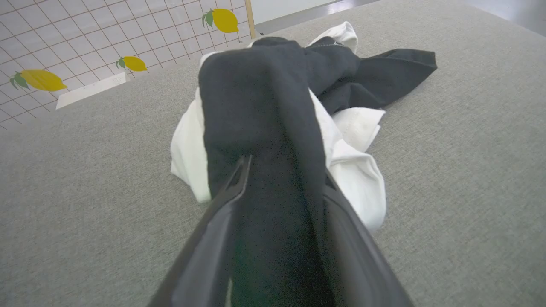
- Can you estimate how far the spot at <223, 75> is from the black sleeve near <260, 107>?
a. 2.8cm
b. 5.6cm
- a
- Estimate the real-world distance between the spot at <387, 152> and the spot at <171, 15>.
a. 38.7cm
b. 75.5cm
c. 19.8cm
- b
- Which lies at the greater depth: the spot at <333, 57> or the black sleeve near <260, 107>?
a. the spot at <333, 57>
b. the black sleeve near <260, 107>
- a
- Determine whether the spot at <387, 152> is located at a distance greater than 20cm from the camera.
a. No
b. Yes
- a
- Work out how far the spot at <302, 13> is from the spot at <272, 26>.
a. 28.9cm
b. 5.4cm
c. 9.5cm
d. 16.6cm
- d
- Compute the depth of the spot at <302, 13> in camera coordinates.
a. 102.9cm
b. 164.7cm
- a
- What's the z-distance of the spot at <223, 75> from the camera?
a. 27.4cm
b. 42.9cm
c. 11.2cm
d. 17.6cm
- c
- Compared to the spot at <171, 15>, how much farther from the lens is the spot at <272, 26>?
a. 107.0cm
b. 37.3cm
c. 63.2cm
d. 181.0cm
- b
